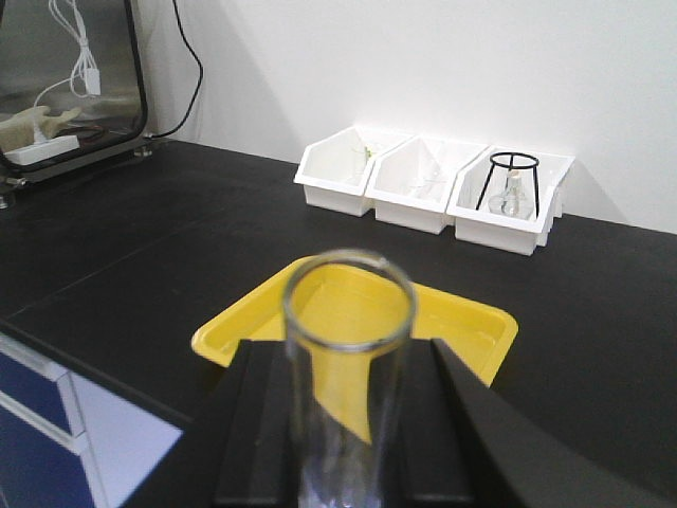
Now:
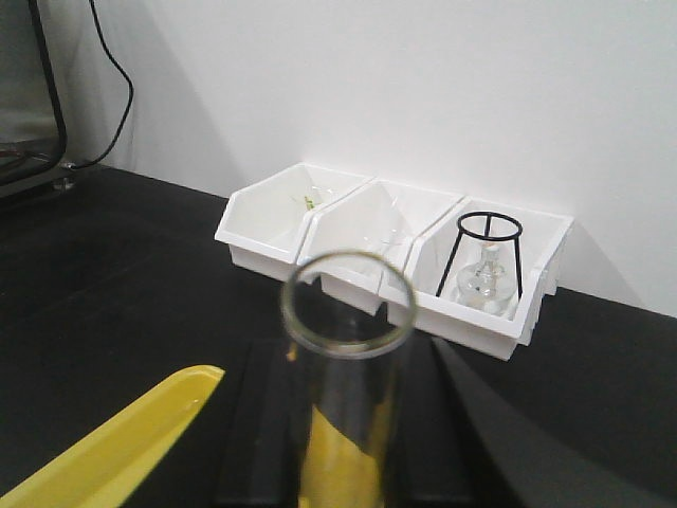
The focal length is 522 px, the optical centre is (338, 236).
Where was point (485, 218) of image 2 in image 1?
[509, 157]
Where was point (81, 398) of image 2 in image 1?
[227, 281]
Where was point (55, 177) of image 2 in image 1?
[136, 145]
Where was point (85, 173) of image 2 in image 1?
[156, 144]
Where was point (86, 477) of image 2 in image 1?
[254, 316]
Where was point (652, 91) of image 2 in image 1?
[632, 56]
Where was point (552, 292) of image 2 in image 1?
[559, 215]
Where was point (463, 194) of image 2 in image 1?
[488, 144]
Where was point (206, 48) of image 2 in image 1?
[272, 34]
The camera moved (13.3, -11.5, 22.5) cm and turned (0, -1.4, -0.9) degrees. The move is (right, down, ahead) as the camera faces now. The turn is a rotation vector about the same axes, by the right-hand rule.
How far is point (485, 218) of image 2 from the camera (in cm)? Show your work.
Match in image 1: (509, 157)
Lens distortion: small
Corrected for the turn = (509, 157) rotated by (0, 1.4, 0.9) degrees = (524, 159)
Shift in y = 159 - 218 = -59 px
Pixels from centre = 159 - 236 = -77 px
Depth = (focal length × move down - pixels from centre × move ahead) / shift = (522 × (-11.5) - (-77) × 22.5) / (-59) = (-6003 - (-1732.5)) / (-59) = -4270.5 / (-59) = 72.4 cm
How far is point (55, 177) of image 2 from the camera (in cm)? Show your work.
Match in image 1: (136, 145)
Lens distortion: small
Corrected for the turn = (136, 145) rotated by (0, 1.4, 0.9) degrees = (152, 143)
Shift in x = 152 - 55 = 97 px
Pixels from centre = 152 - 338 = -186 px
Depth = (focal length × move right - pixels from centre × move ahead) / shift = (522 × 13.3 - (-186) × 22.5) / 97 = (6942.6 - (-4185)) / 97 = 11127.6 / 97 = 114.7 cm
